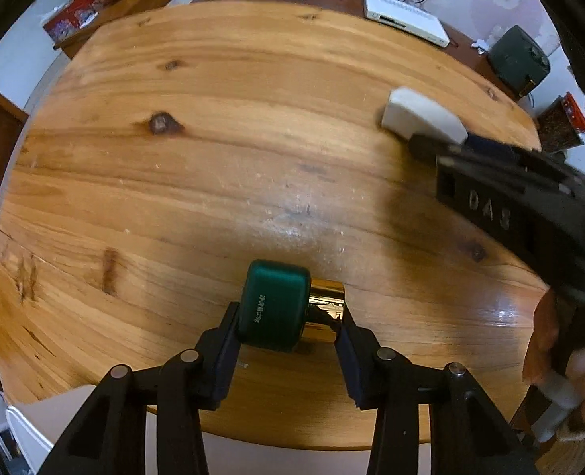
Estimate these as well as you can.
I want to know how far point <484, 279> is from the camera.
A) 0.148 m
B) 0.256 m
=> A
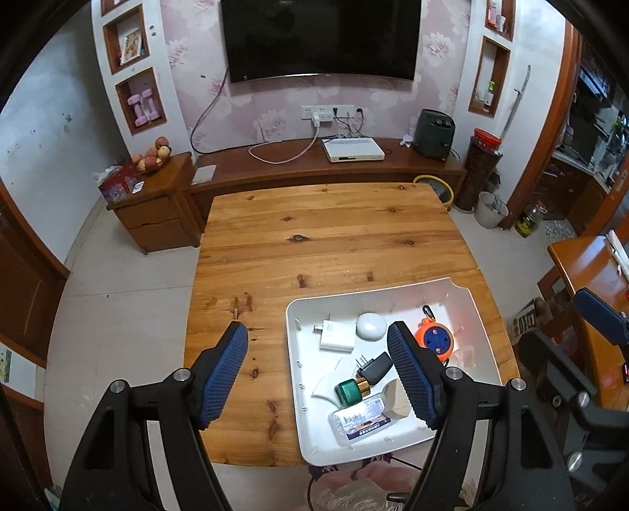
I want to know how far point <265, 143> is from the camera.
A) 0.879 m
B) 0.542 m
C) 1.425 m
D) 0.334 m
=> C
